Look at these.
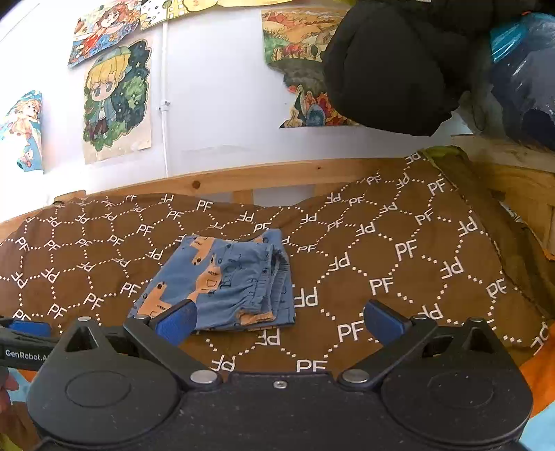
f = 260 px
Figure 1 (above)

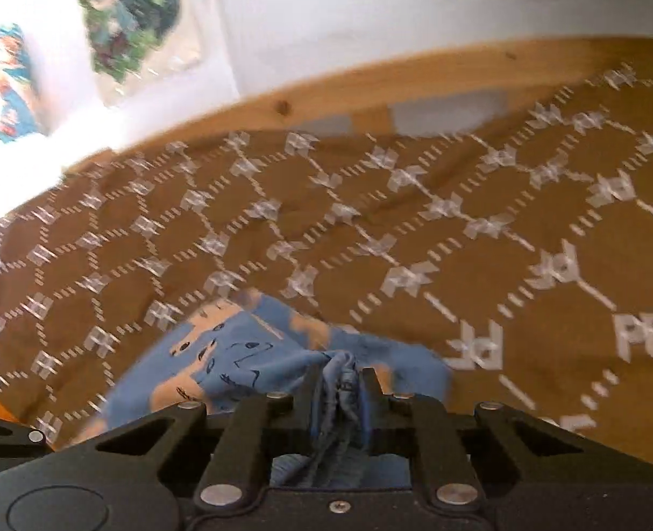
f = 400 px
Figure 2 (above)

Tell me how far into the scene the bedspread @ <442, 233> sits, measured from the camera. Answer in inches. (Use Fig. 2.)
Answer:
The bedspread @ <442, 233> has a depth from the camera of 12.3 inches.
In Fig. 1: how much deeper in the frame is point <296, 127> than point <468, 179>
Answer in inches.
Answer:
Relative to point <468, 179>, point <296, 127> is further back by 9.6 inches.
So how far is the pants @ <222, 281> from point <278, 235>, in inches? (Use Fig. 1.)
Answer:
Measured point to point, the pants @ <222, 281> and point <278, 235> are 4.6 inches apart.
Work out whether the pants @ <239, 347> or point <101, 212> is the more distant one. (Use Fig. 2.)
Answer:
Between the pants @ <239, 347> and point <101, 212>, the one lying at greater depth is point <101, 212>.
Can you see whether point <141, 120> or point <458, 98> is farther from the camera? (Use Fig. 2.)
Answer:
Given point <141, 120> and point <458, 98>, the farther one from the lens is point <141, 120>.
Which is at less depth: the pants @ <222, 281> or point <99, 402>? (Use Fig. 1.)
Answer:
Between the pants @ <222, 281> and point <99, 402>, the one that comes first in depth is point <99, 402>.
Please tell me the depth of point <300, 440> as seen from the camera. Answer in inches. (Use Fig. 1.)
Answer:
Point <300, 440> appears at a camera distance of 1.4 inches.
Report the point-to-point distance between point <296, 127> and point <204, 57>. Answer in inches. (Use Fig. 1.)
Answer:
Point <296, 127> and point <204, 57> sit about 13.0 inches from each other.
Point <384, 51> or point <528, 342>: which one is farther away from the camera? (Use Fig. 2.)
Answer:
Given point <384, 51> and point <528, 342>, the farther one from the lens is point <384, 51>.
